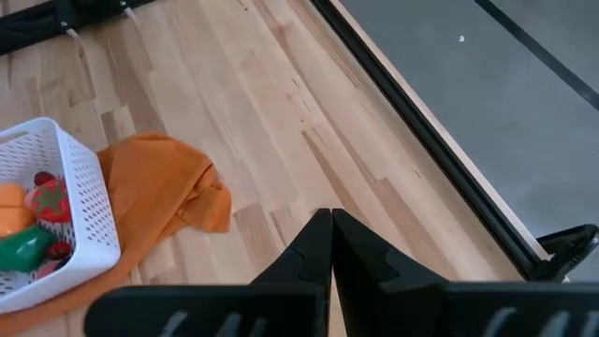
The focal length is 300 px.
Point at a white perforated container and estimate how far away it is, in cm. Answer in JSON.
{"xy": [38, 148], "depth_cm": 39.0}
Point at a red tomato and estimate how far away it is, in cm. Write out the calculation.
Pixel: (51, 207)
Opposite edges: (46, 183), (52, 221)
Apparent size = sqrt((52 - 46)**2 + (221 - 183)**2) = 38 px
True size ~ 4.7 cm
Distance from the camera = focal length * true size / apparent size = 300 * 4.7 / 38 = 37.1 cm
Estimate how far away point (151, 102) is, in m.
0.486
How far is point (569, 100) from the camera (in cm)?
146.0
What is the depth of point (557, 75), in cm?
152.5
